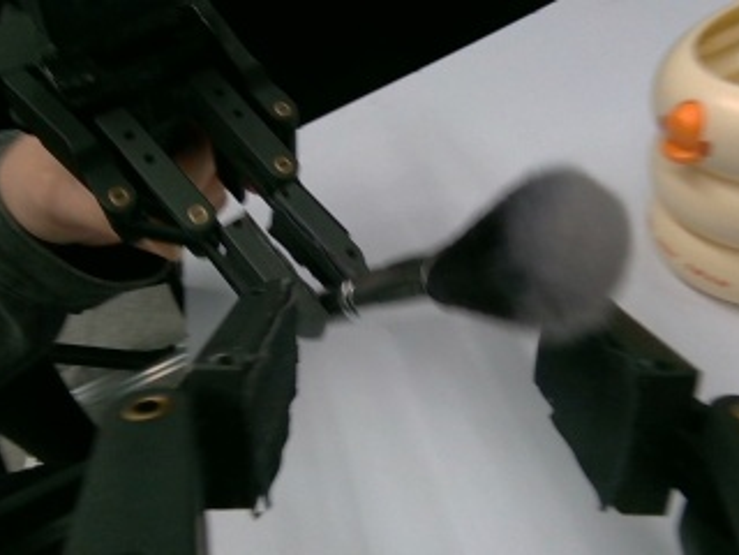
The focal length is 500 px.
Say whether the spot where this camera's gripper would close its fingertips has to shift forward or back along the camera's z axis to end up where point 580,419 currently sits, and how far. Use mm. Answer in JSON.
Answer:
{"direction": "back", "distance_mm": 29}

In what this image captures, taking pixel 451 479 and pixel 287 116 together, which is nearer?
pixel 287 116

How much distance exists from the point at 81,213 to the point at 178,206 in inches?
2.62

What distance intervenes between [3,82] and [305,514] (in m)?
0.201

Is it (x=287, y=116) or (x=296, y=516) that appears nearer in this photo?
(x=287, y=116)

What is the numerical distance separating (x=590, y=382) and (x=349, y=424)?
0.186 m

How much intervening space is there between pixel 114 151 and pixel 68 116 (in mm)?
15

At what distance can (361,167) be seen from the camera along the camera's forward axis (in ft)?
1.304

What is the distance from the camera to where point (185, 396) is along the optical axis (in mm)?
67

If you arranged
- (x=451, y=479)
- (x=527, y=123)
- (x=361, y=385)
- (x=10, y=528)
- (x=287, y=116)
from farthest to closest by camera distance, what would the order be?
(x=527, y=123) > (x=361, y=385) > (x=451, y=479) > (x=287, y=116) > (x=10, y=528)

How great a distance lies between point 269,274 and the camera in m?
0.142

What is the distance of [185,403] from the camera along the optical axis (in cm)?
6.6

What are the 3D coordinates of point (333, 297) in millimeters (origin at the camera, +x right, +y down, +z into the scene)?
(-10, 6, 144)

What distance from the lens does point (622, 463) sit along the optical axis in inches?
2.85

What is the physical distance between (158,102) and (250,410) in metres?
0.132

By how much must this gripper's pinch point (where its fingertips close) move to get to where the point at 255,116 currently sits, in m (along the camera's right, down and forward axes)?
(-0.046, -0.059, 0.051)

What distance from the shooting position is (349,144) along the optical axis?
426 mm

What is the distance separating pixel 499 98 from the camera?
0.389m

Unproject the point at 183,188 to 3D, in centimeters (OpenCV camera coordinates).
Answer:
(-5.4, -2.6, 14.7)

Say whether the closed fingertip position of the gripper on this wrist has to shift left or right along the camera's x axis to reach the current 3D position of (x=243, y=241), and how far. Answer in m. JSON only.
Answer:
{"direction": "left", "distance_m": 0.045}

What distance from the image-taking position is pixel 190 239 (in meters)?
0.146

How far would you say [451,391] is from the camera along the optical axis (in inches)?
9.53

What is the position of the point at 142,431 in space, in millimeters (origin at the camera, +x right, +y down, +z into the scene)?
(-28, 19, 61)

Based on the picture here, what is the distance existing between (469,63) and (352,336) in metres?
0.288

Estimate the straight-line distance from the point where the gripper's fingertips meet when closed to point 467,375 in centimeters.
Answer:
14.3

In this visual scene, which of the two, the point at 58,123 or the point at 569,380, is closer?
the point at 569,380

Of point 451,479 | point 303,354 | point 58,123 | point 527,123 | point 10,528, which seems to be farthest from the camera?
point 527,123
